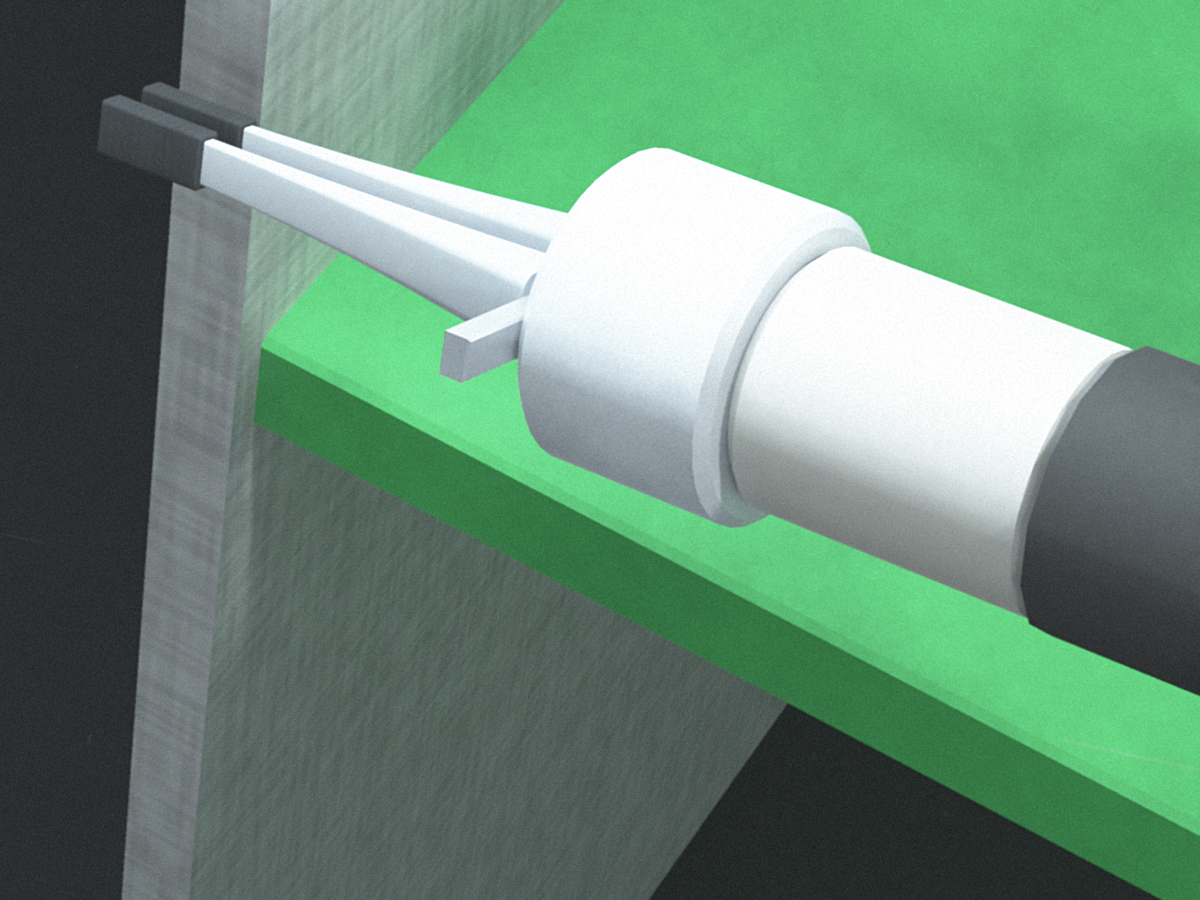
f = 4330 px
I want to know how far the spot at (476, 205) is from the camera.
approx. 0.852 m
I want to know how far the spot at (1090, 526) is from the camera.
approx. 0.755 m
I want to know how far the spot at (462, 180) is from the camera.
approx. 1.016 m
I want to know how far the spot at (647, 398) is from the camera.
approx. 0.795 m
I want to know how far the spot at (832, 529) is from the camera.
approx. 0.794 m
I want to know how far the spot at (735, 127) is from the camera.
approx. 1.039 m
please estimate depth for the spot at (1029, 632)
approx. 0.948 m
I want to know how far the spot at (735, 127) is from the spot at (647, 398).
approx. 0.254 m
